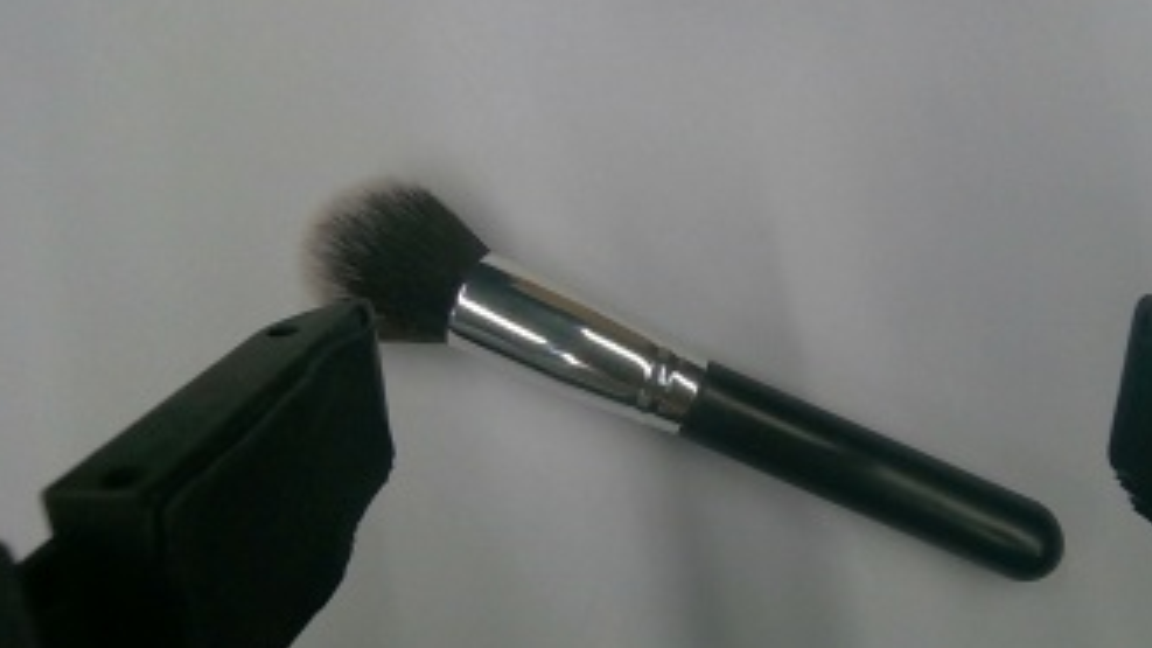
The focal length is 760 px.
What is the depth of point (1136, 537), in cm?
16.4
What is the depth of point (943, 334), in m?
0.170
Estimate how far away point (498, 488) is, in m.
0.166
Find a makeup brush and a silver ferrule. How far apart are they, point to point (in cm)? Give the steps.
Makeup brush: pixel (397, 253), depth ≈ 15.0 cm
Silver ferrule: pixel (516, 320), depth ≈ 15.2 cm
Difference across the image ≈ 2.7 cm
Depth difference = 15.2 − 15.0 = 0.2 cm
Straight-line distance = √(difference across the image² + depth difference²) = √(2.7² + 0.2²) = 2.7 cm
